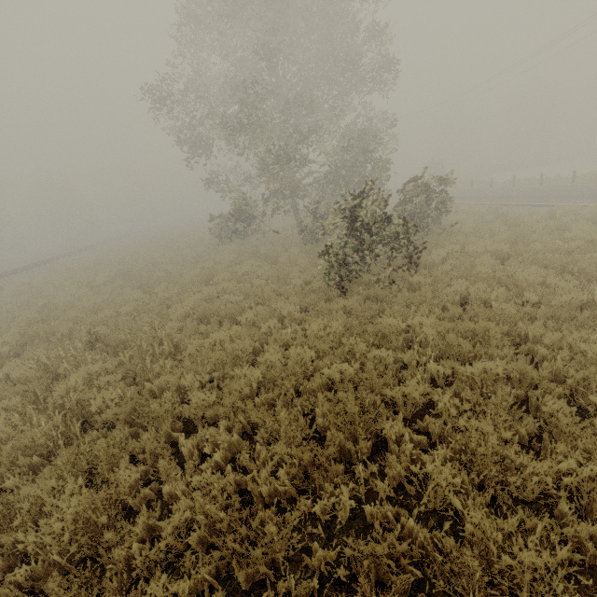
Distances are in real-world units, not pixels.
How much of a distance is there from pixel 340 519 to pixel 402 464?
98 centimetres

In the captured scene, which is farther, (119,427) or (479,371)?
(119,427)

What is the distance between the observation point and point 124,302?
40.7ft

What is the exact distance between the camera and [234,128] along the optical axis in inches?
580

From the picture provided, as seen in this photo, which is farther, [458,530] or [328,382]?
[328,382]

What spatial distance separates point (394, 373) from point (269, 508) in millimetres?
3093

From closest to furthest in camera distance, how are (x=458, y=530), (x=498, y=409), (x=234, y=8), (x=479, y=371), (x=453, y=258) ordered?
(x=458, y=530)
(x=498, y=409)
(x=479, y=371)
(x=453, y=258)
(x=234, y=8)

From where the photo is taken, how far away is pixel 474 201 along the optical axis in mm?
22406

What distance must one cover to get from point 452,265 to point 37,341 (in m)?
14.3

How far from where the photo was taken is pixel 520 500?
3.35 m

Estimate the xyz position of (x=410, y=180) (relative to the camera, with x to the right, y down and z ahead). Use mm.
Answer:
(5269, -5531, 13992)

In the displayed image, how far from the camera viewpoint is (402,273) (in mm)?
9344

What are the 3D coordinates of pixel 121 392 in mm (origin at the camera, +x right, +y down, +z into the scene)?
(-3333, 1768, 5629)

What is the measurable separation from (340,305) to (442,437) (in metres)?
4.33

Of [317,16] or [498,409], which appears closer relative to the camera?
[498,409]

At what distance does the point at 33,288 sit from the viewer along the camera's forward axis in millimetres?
18703

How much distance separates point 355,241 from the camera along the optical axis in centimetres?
956

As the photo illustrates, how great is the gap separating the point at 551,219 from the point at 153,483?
58.9 feet

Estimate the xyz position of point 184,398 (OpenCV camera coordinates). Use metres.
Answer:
(-2.36, 2.07, 6.18)

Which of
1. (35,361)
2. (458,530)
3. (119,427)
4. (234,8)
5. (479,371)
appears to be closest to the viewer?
(458,530)

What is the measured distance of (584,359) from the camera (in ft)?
16.1

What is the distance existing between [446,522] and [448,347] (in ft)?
11.1
